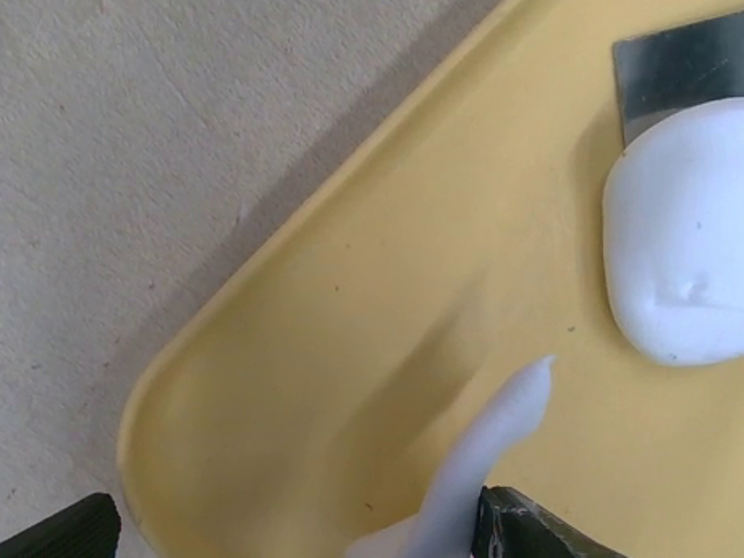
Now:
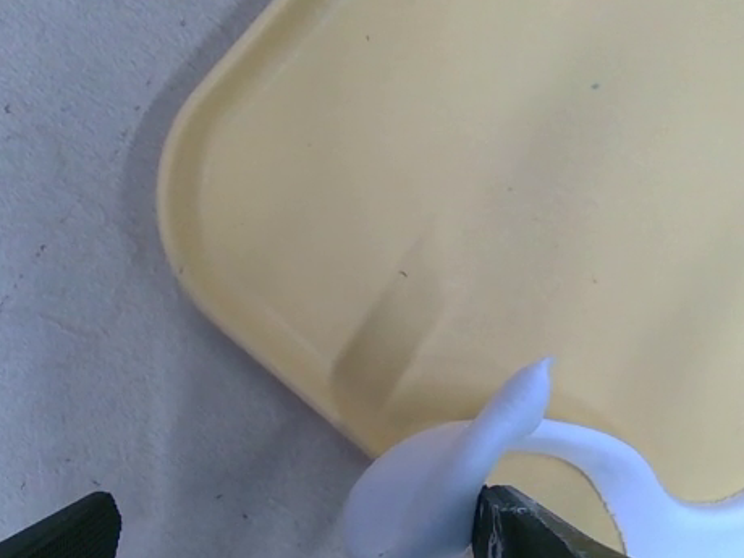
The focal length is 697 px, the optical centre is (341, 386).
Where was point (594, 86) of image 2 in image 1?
[567, 335]
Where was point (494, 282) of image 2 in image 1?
hidden
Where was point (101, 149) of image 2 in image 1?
[70, 402]
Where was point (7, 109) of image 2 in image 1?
out of view
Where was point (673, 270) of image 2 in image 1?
[647, 505]
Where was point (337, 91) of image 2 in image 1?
[304, 346]
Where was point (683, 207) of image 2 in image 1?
[658, 446]
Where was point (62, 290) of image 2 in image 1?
hidden
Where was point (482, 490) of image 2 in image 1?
on the gripper
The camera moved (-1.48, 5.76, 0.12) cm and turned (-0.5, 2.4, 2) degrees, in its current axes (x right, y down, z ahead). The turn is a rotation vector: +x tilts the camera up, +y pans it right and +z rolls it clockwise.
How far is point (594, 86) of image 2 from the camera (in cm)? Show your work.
Same point in image 1: (567, 335)
Lens distortion: small
Corrected for the turn = (567, 335) rotated by (0.5, -2.4, -2) degrees = (533, 322)
Parallax in y = 322 - 86 = 236 px
Pixels from centre = 322 - 386 = -64 px
Depth = (focal length * move down - pixels from centre * move ahead) / parallax = (697 * 5.76 - (-64) * 0.12) / 236 = (4014.72 - (-7.68)) / 236 = 4022.4 / 236 = 17.0 cm
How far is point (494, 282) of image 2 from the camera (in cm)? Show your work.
Same point in image 1: hidden, so can't triangulate
Depth ~ 17.6 cm
